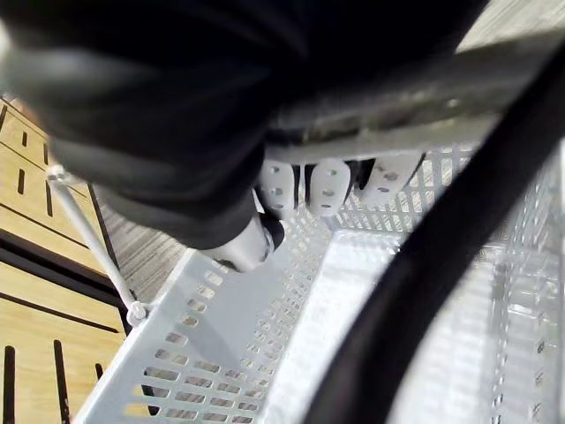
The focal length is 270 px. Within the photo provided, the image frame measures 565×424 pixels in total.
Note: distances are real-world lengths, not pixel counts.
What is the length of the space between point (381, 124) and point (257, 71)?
29 mm

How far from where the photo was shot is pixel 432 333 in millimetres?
273

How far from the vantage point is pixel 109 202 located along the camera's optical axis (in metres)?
0.069

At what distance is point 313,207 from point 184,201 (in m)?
0.059

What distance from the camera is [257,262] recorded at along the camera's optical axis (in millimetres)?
111

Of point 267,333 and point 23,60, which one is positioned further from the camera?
point 267,333

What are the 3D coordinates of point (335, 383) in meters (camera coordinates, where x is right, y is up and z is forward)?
(0.014, -0.039, 0.064)

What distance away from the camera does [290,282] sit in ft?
1.018

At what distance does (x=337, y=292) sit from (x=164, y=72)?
330 mm

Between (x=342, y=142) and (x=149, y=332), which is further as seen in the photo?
(x=149, y=332)

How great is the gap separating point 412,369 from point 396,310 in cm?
26.4

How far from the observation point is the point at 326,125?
0.206 ft

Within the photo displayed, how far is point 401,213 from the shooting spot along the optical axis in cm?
30.6

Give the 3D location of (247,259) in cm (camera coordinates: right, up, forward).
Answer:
(-1.1, -1.5, 10.5)

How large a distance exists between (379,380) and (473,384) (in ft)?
0.857

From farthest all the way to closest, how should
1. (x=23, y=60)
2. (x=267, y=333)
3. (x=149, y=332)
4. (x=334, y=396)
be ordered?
(x=267, y=333), (x=149, y=332), (x=334, y=396), (x=23, y=60)

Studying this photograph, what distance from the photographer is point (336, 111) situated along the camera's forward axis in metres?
0.060

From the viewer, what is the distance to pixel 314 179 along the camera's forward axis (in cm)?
9.6

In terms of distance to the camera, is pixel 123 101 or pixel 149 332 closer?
pixel 123 101

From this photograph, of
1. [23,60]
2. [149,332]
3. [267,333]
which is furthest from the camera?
[267,333]

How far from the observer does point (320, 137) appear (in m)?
0.065

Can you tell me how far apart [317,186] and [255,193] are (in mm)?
24

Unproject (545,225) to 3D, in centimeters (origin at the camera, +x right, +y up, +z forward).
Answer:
(16.8, -0.2, 16.4)
